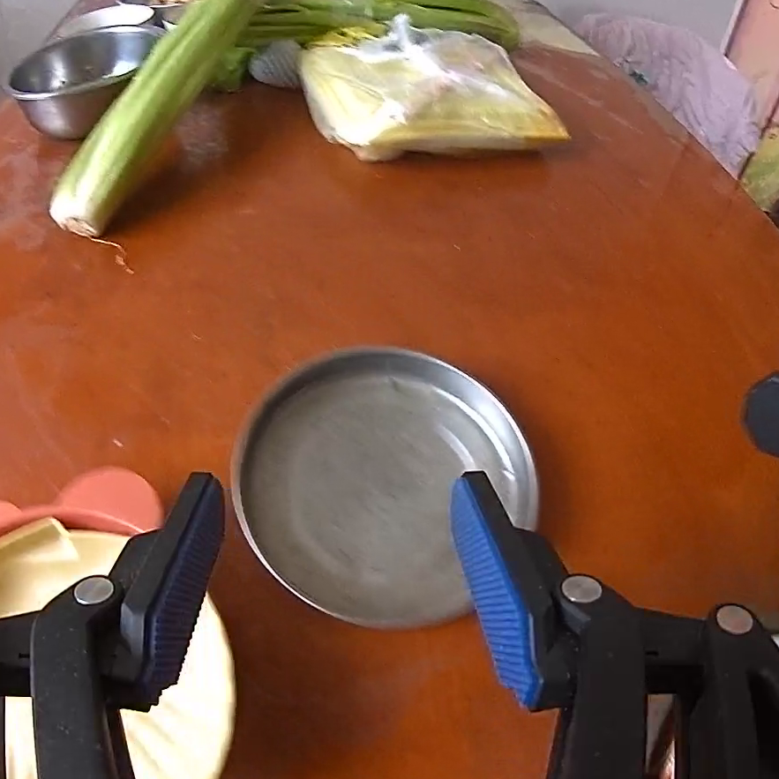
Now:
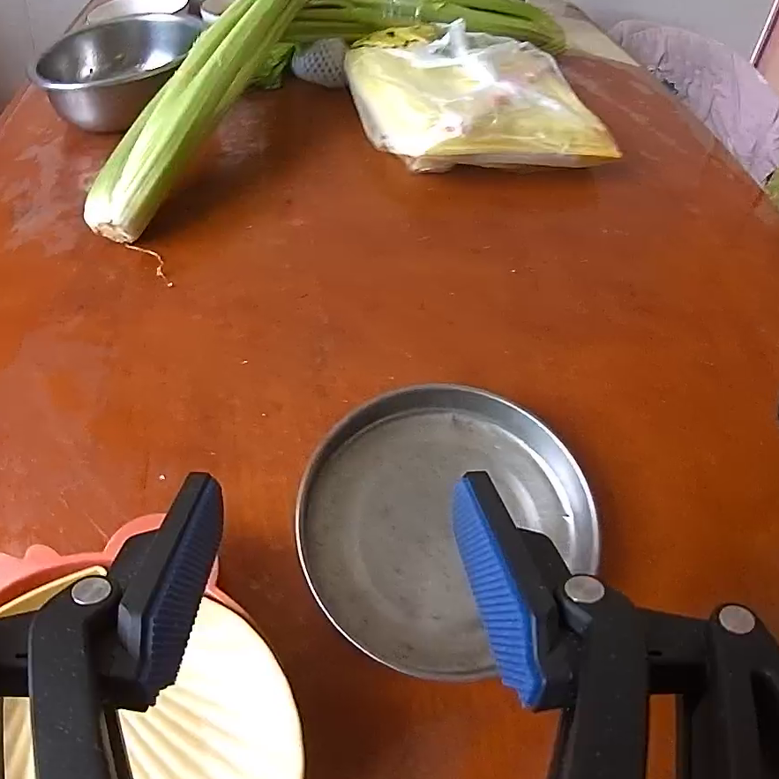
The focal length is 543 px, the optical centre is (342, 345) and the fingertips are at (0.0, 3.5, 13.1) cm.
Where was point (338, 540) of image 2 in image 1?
[277, 495]
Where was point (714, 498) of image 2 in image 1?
[670, 456]
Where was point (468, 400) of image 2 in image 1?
[407, 364]
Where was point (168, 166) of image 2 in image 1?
[128, 163]
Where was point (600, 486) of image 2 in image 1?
[543, 444]
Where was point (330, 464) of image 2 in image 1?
[270, 423]
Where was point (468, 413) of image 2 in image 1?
[407, 376]
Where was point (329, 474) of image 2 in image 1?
[269, 432]
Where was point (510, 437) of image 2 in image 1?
[450, 398]
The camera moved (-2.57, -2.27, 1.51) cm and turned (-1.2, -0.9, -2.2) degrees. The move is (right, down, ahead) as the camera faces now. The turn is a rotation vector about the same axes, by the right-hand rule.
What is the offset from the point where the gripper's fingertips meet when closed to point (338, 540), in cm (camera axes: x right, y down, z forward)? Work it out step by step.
Match in image 1: (277, 495)
Lens distortion: small
Corrected for the turn = (277, 495) rotated by (1.2, 0.9, 2.2) degrees = (281, 480)
Shift in y = 480 - 540 = -60 px
Pixels from centre = 480 - 345 = 135 px
Depth = (focal length × move down - pixels from centre × move ahead) / shift = (543 × (-2.27) - 135 × 1.51) / (-60) = (-1232.61 - 203.85) / (-60) = -1436.46 / (-60) = 23.9 cm
Right of the camera ≈ -0.2 cm
Down from the camera ≈ 9.0 cm
From the fingertips = (right, down, depth) - fingertips = (-0.2, 9.0, 23.9) - (0.0, 3.5, 13.1) = (-0.2, 5.5, 10.8) cm
Is that point where the fingertips would close? no
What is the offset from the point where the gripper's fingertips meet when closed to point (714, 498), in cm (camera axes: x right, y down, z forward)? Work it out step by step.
Match in image 1: (670, 456)
Lens distortion: too large to triangulate
Depth ≈ 25.3 cm
Right of the camera ≈ 21.7 cm
Down from the camera ≈ 8.9 cm
From the fingertips = (right, down, depth) - fingertips = (21.7, 8.9, 25.3) - (0.0, 3.5, 13.1) = (21.7, 5.4, 12.2) cm
Is that point where the fingertips would close? no
